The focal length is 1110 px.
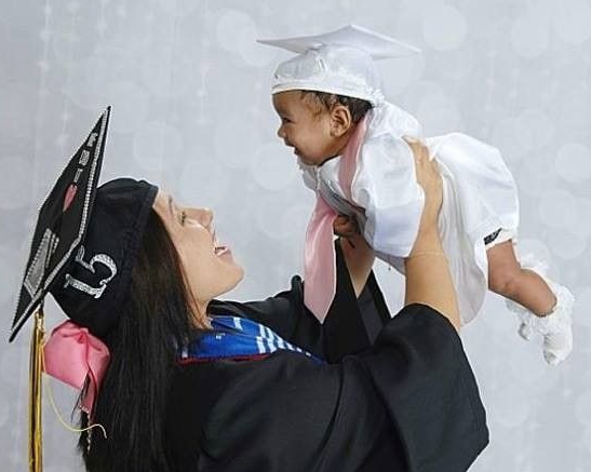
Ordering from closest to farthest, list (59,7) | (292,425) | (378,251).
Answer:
(292,425) < (378,251) < (59,7)

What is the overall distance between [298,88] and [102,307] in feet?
1.19

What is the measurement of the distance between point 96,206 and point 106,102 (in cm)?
62

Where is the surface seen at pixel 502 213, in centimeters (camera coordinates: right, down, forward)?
(25, -3, 136)

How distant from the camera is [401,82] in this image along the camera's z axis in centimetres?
189

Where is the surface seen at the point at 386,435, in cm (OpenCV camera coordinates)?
(9, 20, 113)

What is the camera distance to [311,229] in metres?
1.40

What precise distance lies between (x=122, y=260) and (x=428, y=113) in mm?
881

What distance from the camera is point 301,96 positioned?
1334mm

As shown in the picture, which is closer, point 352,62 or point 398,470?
point 398,470

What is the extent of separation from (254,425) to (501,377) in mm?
945

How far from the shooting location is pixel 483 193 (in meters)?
1.35

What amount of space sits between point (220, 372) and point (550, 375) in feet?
3.27

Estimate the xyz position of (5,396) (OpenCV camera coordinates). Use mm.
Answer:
(-464, 258, 1767)

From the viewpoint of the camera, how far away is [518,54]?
1.93 metres

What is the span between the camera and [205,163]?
1803mm

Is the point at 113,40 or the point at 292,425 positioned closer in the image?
the point at 292,425

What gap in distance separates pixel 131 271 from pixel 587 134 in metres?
1.08

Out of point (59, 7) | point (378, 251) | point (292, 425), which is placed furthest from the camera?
point (59, 7)

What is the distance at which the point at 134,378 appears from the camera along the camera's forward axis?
1173 mm

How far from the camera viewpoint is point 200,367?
1.15m

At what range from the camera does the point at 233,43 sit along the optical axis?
1809 mm
